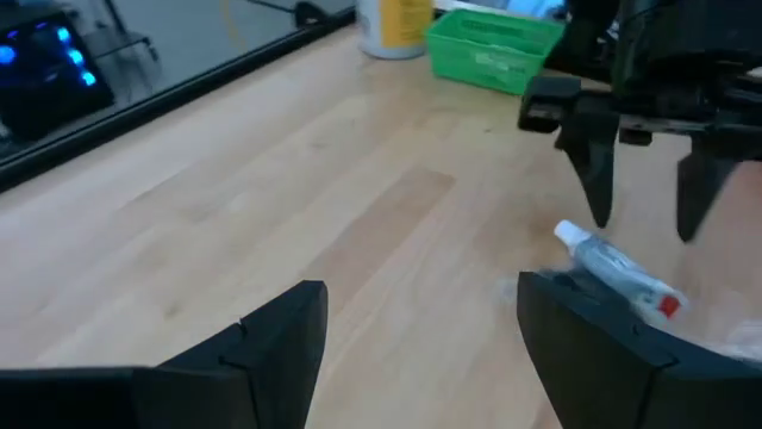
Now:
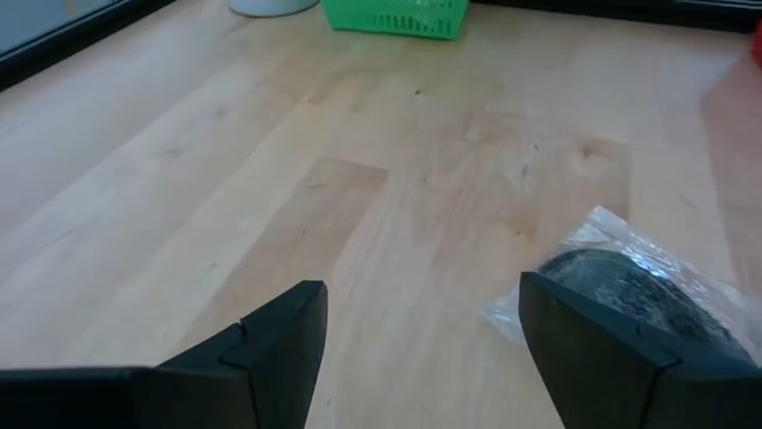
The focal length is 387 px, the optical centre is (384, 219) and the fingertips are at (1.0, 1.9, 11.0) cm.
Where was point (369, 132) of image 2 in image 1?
[448, 154]
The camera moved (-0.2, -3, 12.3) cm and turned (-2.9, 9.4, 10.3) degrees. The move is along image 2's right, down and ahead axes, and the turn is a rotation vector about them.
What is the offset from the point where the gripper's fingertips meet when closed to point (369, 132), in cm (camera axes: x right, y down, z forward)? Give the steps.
Match in image 1: (448, 154)
Lens distortion: small
Without the rotation = (448, 154) rotated by (2.9, -9.4, -10.3) degrees = (370, 130)
Parallax in y = 130 - 132 = -2 px, too small to triangulate
Estimated depth: about 27.1 cm
Right of the camera = (x - centre x) * depth / focal length = (369 - 384) * 27.1 / 387 = -1.1 cm
Down from the camera = (y - centre y) * depth / focal length = (132 - 219) * 27.1 / 387 = -6.1 cm
From the fingertips = (right, down, depth) - fingertips = (-1.1, -6.1, 27.1) - (1.0, 1.9, 11.0) = (-2.1, -8.0, 16.1) cm
Would closing now pinch that exact spot? no
